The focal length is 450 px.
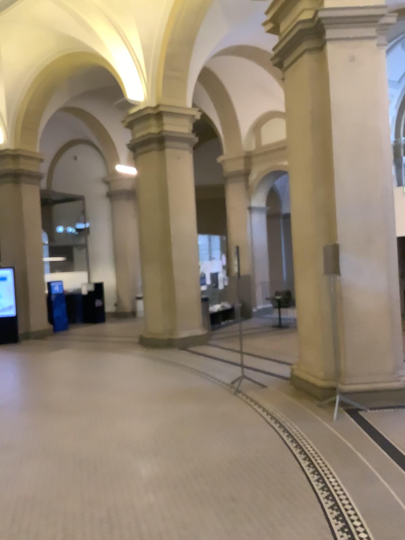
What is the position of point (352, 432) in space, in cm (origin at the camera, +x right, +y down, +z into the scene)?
(135, 151, 406)

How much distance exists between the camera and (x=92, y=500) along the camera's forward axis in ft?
10.3

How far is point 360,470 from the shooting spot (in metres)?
3.35

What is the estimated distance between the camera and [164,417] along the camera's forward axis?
15.2ft

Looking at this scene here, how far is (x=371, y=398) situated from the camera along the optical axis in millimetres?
4855

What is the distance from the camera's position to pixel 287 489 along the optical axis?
10.3ft

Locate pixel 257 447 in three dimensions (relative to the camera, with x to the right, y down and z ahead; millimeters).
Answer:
(471, 1548, 3836)

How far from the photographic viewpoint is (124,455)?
3812 mm

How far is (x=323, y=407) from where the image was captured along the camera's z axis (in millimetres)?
4750

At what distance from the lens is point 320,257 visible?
489 centimetres

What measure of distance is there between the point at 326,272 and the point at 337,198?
83cm

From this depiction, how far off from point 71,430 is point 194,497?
1.82 metres

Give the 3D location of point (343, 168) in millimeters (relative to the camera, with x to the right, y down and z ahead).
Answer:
(1564, -1048, 4988)

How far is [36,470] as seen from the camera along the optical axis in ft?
11.9
